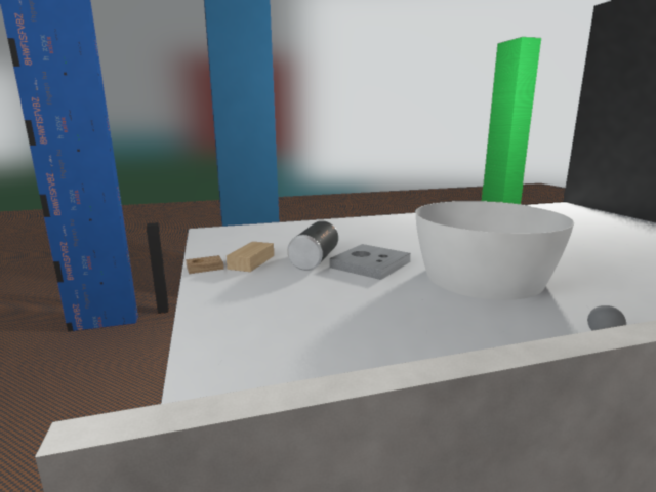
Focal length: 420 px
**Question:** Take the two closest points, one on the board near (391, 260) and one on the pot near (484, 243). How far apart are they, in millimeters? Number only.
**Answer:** 36

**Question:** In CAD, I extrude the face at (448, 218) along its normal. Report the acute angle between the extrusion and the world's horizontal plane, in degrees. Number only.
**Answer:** 11

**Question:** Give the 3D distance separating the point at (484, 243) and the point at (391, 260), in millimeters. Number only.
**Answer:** 194

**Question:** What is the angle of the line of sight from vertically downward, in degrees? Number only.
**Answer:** 73

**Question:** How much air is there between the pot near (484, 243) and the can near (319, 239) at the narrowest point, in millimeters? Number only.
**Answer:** 162

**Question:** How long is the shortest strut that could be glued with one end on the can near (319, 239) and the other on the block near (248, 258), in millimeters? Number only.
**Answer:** 54

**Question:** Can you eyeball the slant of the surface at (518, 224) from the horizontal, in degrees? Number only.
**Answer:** 78

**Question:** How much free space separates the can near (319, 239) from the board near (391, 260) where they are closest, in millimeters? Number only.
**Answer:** 8

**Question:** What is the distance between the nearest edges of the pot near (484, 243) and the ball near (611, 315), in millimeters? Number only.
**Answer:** 93

